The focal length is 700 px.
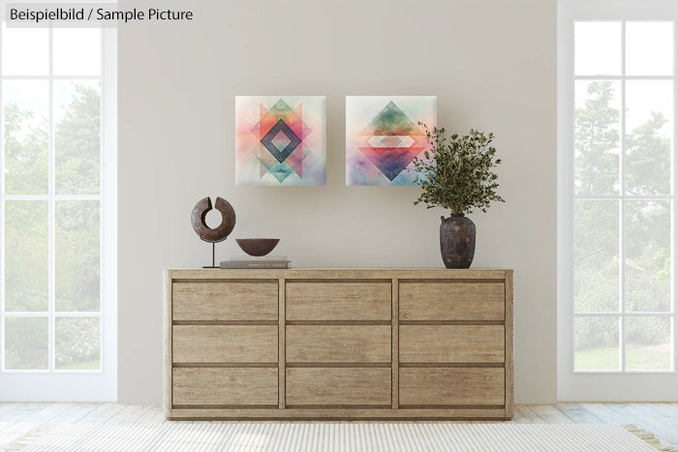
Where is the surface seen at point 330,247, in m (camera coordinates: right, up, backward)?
(-0.05, -0.12, -3.88)

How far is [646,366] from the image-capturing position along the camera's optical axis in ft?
13.2

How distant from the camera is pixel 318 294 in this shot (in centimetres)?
347

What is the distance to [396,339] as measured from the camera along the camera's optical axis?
3.45m

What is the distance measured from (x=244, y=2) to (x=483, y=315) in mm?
2138

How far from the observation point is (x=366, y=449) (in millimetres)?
3023

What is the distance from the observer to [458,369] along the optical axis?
3455 millimetres

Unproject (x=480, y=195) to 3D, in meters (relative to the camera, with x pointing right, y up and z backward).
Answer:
(0.73, 0.16, -3.62)

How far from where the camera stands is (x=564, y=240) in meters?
4.02

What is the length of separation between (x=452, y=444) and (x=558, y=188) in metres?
1.69

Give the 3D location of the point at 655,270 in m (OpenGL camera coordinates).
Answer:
(1.82, -0.26, -4.05)

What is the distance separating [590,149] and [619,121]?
0.23 m

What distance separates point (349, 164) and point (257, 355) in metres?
1.13

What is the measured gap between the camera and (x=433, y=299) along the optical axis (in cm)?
347

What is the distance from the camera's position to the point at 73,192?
404cm

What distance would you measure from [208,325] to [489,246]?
1587 millimetres

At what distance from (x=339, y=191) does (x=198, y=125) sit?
34.1 inches

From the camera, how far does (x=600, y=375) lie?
400 cm
